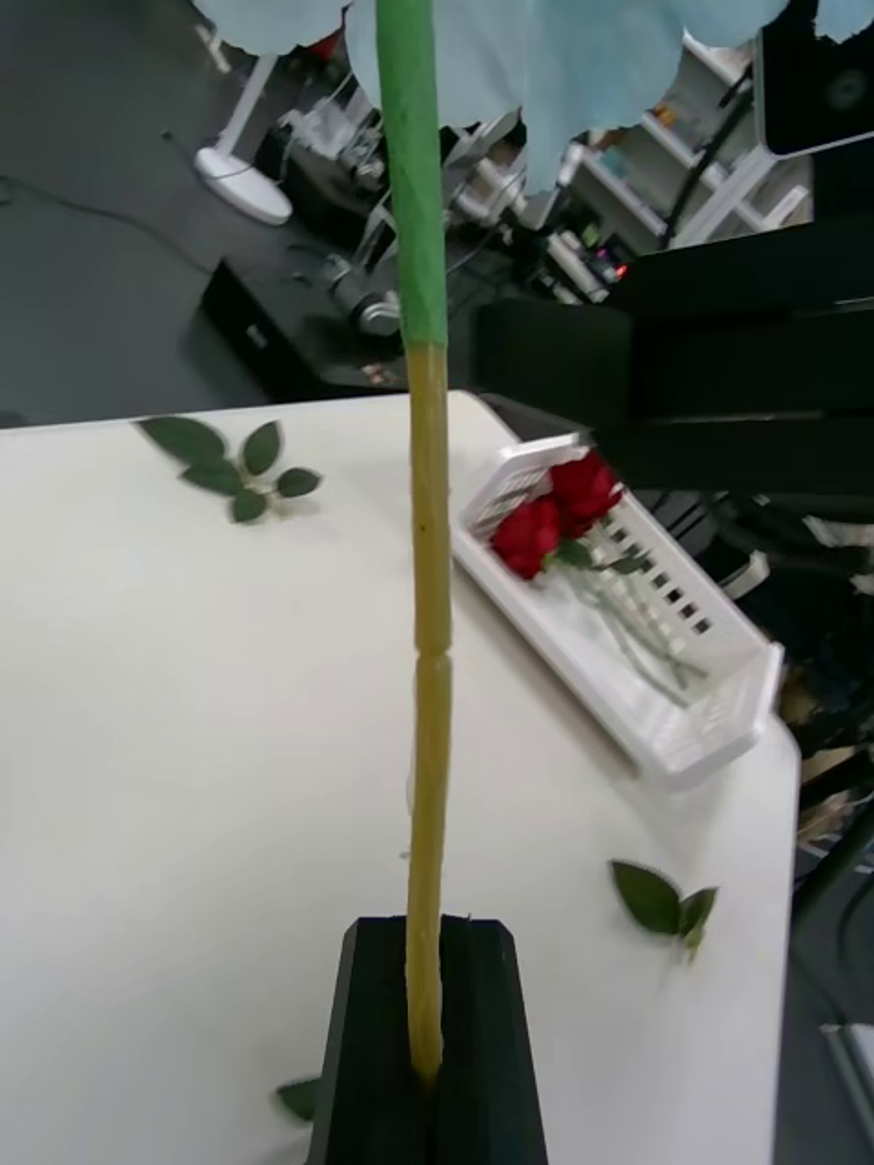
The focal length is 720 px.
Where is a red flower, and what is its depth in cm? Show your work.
Position in the image: (523, 539)
Edge pixels: (504, 562), (557, 509)
Size in pixels = √((557 - 504)² + (562 - 509)²) = 75 px
Actual size ≈ 8.2 cm
Depth = focal length × actual size / size in pixels = 720 × 8.2 / 75 = 78.7 cm
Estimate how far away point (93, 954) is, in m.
0.322
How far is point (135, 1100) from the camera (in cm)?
29.7
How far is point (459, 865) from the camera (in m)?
0.489
